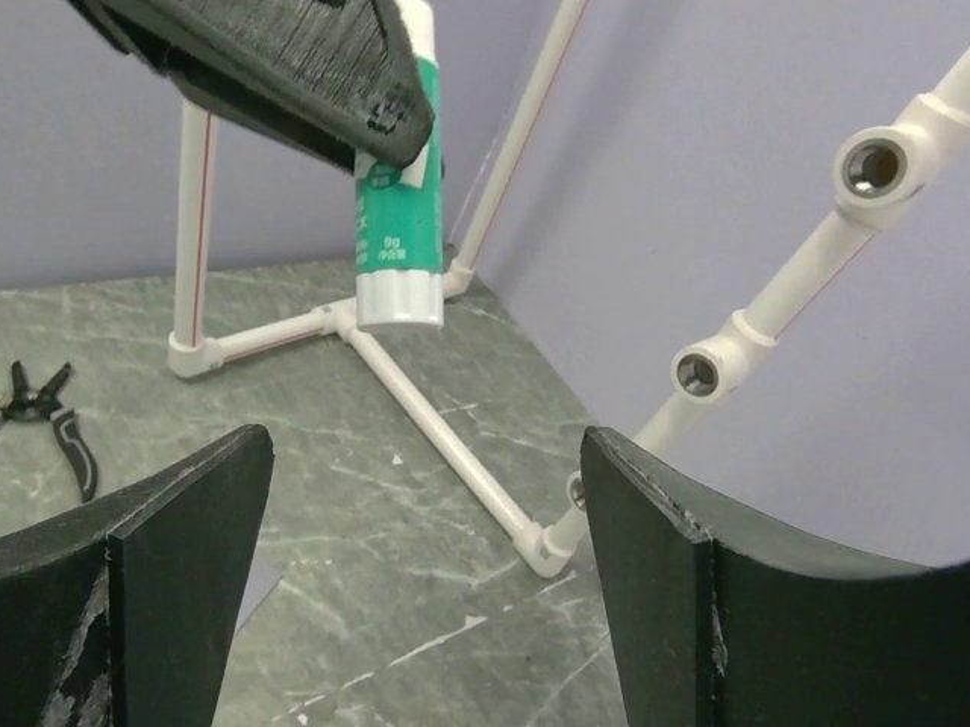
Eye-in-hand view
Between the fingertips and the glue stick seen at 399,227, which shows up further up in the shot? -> The glue stick seen at 399,227 is further up in the shot.
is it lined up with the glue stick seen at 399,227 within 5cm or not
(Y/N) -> Y
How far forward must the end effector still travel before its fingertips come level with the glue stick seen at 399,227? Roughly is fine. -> Close to 3cm.
